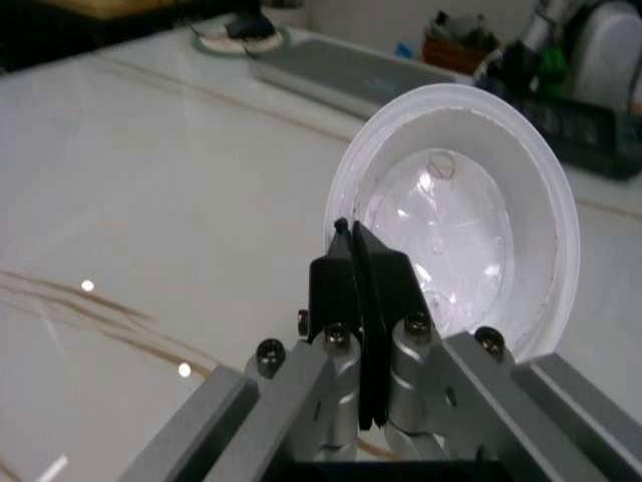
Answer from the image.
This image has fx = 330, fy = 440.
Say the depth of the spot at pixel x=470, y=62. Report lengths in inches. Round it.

73 in

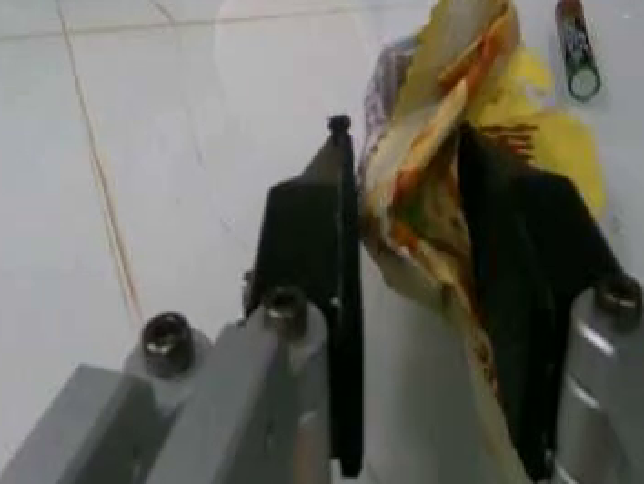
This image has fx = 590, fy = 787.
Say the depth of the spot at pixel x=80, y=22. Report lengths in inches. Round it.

11 in

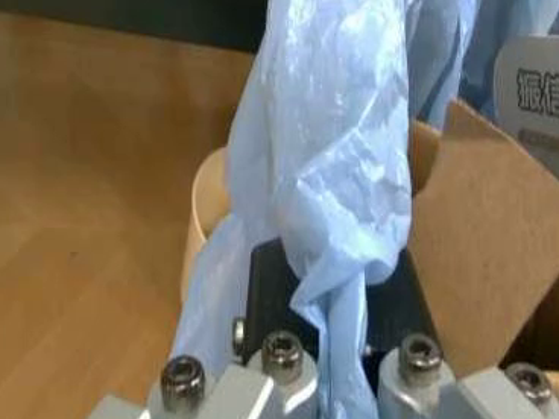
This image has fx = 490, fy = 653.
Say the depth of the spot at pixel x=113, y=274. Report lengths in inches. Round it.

40 in

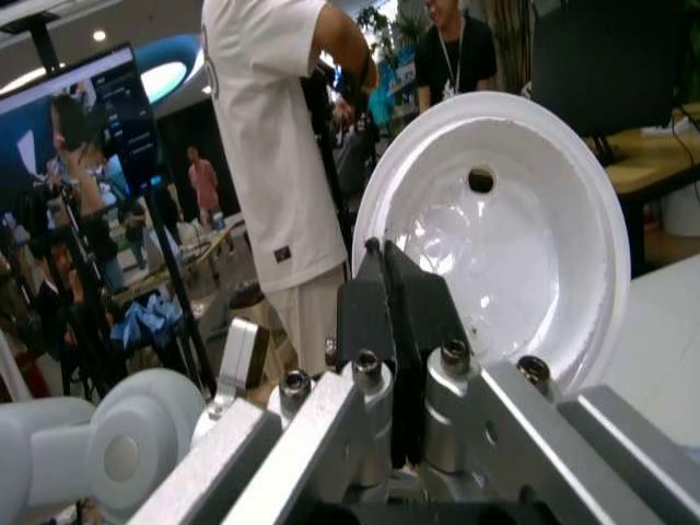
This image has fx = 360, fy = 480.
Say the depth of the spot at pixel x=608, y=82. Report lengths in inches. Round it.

45 in

